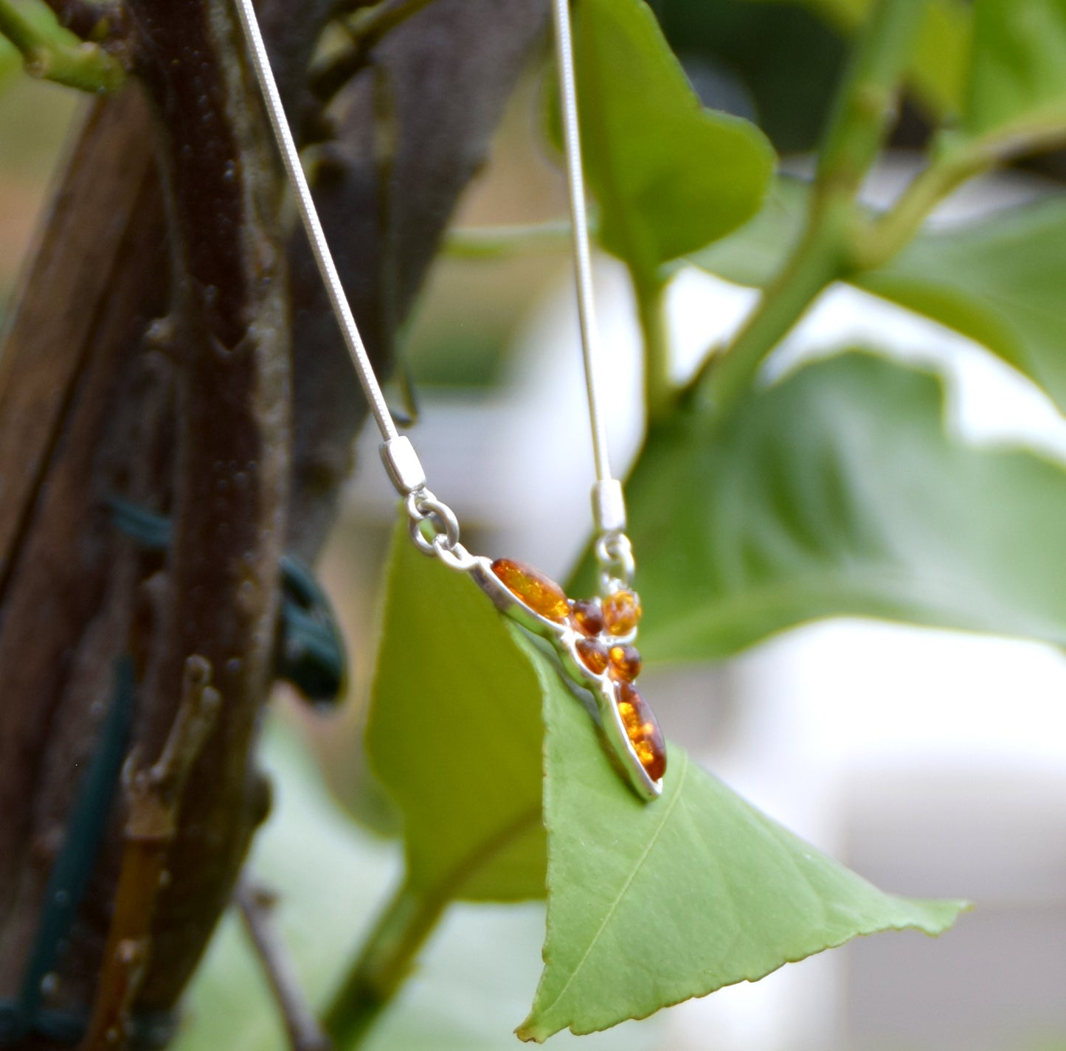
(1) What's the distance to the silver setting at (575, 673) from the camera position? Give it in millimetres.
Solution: about 167 millimetres
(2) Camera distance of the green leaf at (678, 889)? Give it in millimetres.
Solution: about 148 millimetres
